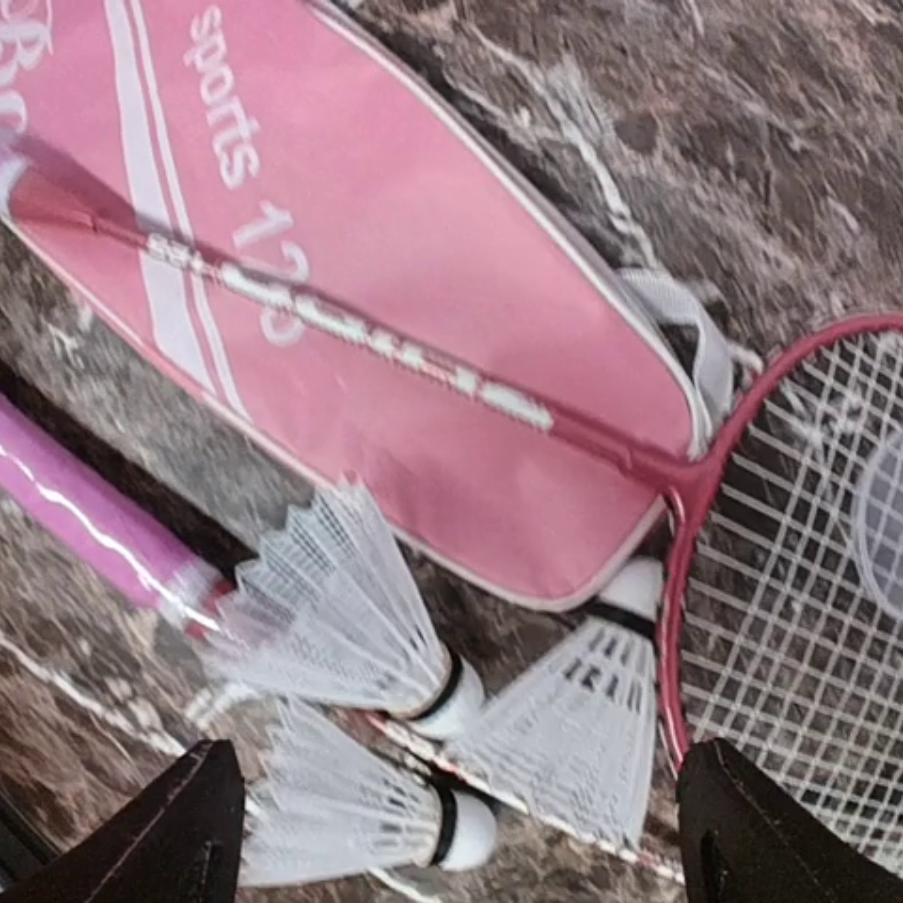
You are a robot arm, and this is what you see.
The bag near <256, 130>: offset from the fingertips, in the hand frame? I need it in cm.
Answer:
6.5 to the left / 10.1 up / 14.4 forward
Please report the distance between the fingertips and the feather shuttlecock near <328, 625>. I need it in cm.
Answer:
6.0
